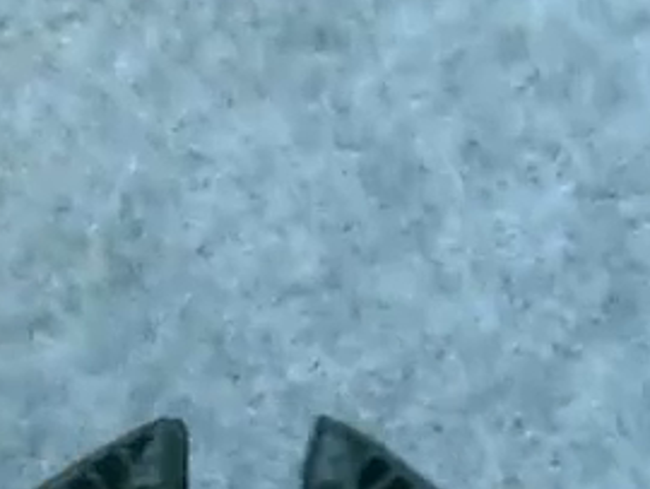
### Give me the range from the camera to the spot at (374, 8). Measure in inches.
6.1 inches.

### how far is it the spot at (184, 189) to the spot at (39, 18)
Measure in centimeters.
3.7 centimeters.

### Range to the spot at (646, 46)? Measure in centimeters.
14.7 centimeters.

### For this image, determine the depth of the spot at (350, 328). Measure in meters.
0.144 meters.

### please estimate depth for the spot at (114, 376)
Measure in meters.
0.147 meters.

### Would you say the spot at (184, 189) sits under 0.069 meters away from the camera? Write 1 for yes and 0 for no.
0

